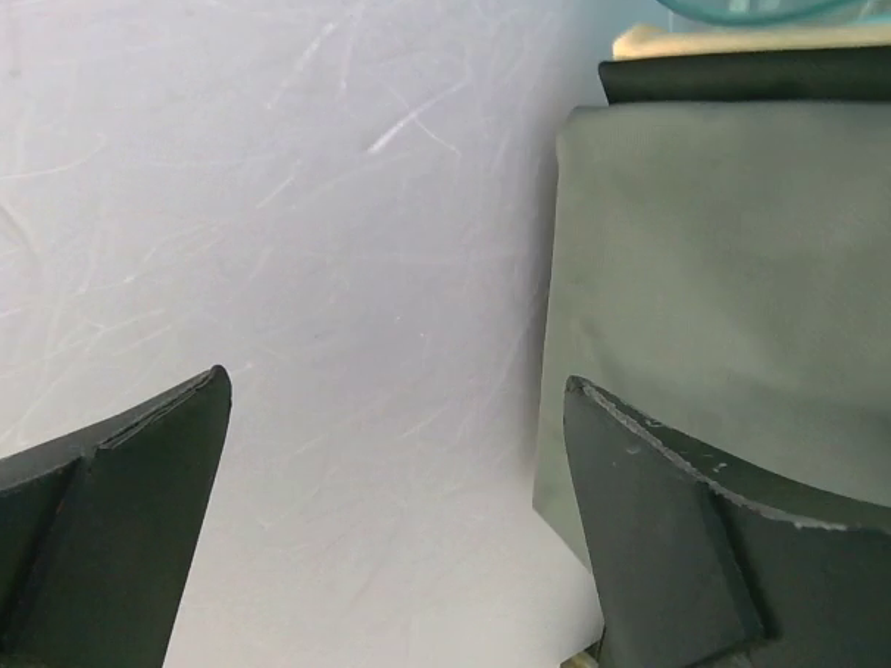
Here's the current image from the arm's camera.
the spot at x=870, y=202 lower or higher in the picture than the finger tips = higher
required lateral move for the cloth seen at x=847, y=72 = right
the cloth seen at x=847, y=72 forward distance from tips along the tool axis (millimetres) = 80
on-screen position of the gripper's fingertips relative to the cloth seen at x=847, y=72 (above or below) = below
